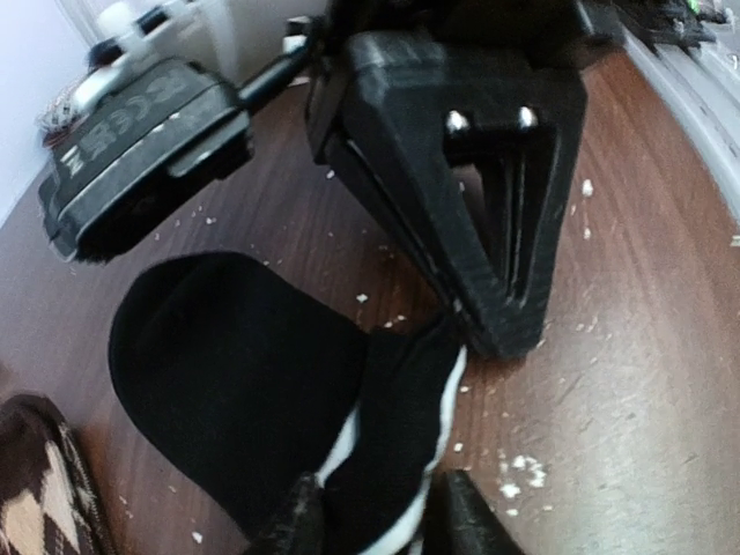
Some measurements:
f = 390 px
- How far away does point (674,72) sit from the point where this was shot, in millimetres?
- 171 mm
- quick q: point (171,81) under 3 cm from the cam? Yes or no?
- no
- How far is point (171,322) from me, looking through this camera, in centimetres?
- 13.7 cm
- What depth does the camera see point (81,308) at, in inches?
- 7.2 in
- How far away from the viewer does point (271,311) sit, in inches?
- 5.3 in
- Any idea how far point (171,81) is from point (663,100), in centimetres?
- 23.0 cm
